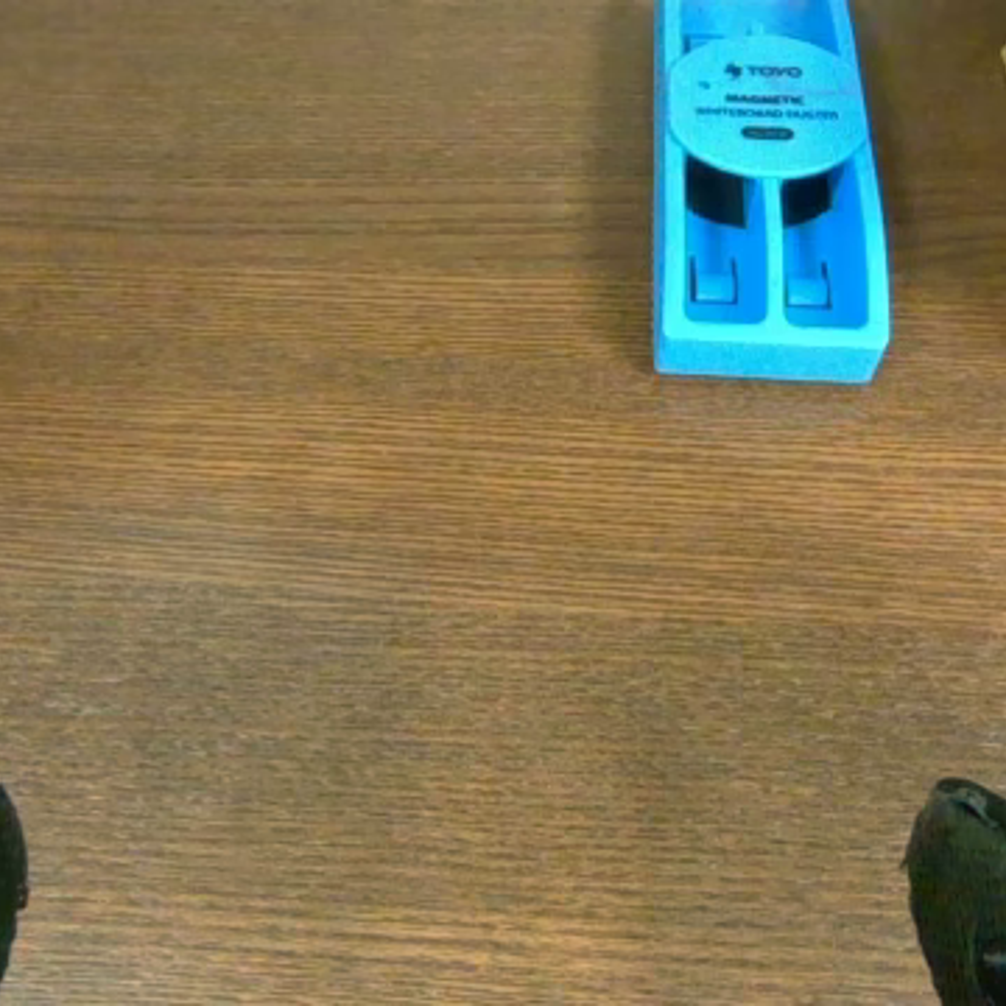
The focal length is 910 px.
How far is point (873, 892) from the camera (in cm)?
17.0
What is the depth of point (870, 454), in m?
0.21
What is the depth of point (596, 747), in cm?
18.6
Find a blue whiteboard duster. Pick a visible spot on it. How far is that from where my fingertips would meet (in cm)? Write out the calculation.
Where the fingertips would meet: pixel (468, 827), depth: about 9.5 cm
Blue whiteboard duster: pixel (769, 213), depth: about 22.1 cm
Ahead = object depth - fingertip depth = 22.1 - 9.5 = 12.6 cm
Right of the fingertips: about 7.2 cm
Down from the fingertips: about -10.5 cm
Distance = sqrt(ahead^2 + right^2 + down^2) = sqrt(12.6^2 + 7.2^2 + (-10.5)^2) = 17.9 cm
